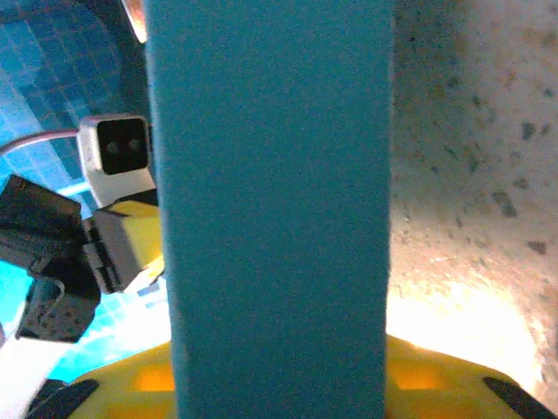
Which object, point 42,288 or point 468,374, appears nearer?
point 468,374

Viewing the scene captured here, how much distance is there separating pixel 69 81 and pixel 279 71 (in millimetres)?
703

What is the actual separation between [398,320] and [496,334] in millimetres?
49

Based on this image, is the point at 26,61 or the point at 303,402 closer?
the point at 303,402

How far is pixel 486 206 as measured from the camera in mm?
57

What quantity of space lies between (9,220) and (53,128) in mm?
437

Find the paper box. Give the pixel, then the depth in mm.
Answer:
(273,173), 46 mm

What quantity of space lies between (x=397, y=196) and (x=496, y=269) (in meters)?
0.030

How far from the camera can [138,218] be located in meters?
0.214

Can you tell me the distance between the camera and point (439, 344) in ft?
0.301

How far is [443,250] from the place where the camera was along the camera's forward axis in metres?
0.074

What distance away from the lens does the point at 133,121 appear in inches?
10.71

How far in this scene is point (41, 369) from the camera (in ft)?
1.208

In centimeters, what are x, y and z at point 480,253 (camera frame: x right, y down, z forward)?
(3.7, 0.8, 6.3)

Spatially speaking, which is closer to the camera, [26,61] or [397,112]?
[397,112]

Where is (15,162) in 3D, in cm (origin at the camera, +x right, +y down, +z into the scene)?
(-48.0, -8.5, 63.5)

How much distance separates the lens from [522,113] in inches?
1.78

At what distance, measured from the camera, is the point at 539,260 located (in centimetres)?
5.0
